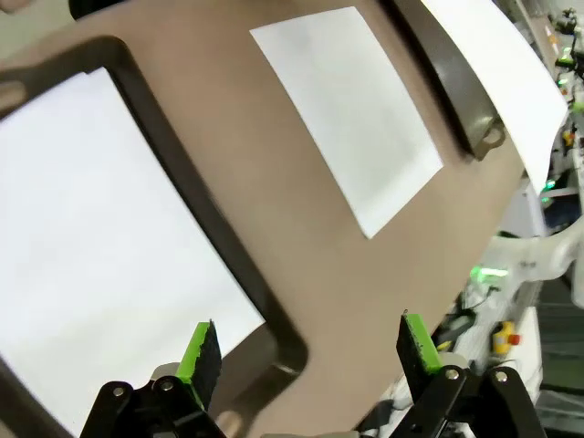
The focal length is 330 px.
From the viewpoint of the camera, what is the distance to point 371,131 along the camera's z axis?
0.425 meters

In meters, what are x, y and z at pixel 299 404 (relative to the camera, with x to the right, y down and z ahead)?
(0.003, 0.199, 0.348)

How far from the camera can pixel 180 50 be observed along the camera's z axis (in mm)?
294

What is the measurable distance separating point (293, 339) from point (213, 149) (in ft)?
0.687

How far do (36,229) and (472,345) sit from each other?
40.40 inches

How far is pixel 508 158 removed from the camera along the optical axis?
68.5cm

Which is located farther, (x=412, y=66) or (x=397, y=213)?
(x=412, y=66)

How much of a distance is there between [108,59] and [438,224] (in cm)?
50.5

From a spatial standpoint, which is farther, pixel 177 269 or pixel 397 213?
pixel 397 213

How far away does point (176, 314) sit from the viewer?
281 millimetres

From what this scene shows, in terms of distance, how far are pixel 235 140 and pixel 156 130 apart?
8.3 centimetres

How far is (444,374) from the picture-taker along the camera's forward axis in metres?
0.092

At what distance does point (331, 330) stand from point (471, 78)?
61.7cm

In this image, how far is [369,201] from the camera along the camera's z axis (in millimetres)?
415

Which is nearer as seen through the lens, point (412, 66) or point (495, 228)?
point (412, 66)

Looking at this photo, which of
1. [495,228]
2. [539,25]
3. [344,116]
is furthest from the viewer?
[539,25]

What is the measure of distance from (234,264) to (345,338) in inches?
6.90

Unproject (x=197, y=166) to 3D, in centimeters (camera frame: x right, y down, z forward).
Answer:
(-9.5, -6.5, 30.1)

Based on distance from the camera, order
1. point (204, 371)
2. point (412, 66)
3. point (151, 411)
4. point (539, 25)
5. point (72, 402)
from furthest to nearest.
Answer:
point (539, 25) → point (412, 66) → point (72, 402) → point (204, 371) → point (151, 411)

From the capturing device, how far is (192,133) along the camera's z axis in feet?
0.983

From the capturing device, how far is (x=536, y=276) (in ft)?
2.297

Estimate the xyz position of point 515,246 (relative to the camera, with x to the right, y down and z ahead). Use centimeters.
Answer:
(58.0, 3.4, 74.2)

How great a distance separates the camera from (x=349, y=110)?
16.02 inches
